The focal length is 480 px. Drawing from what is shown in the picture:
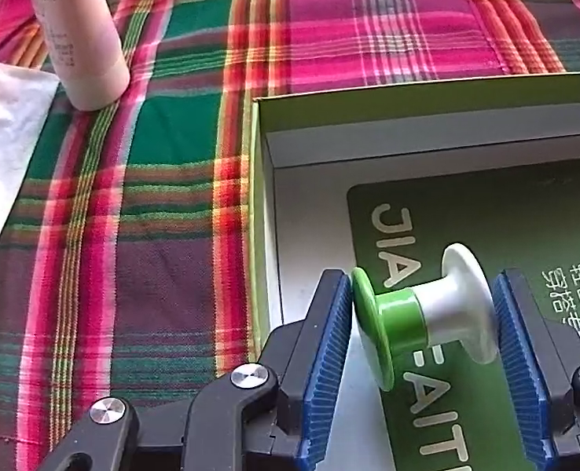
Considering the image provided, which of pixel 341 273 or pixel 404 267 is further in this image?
pixel 404 267

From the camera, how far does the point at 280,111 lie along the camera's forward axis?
0.152 m

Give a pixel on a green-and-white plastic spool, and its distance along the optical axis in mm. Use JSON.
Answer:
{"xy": [426, 316], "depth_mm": 110}

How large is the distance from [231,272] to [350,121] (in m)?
0.064

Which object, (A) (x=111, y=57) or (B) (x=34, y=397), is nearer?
(B) (x=34, y=397)

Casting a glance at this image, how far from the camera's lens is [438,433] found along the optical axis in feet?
0.405

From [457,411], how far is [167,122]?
0.153m

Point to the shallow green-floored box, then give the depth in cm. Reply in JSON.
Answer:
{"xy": [500, 127], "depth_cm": 15.9}

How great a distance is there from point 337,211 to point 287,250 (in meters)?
0.022

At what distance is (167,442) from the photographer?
0.249 ft

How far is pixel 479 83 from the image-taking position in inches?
5.65

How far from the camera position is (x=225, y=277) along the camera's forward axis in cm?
15.8

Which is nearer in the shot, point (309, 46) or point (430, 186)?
point (430, 186)

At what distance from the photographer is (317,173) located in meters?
0.171

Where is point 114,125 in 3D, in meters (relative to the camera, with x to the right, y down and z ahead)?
(-0.078, -0.044, 0.198)

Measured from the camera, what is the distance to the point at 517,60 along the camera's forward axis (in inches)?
7.74

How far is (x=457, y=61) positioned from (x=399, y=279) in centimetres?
11.3

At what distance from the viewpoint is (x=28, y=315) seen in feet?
0.523

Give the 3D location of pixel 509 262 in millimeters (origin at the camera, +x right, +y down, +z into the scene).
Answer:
(71, 10, 146)
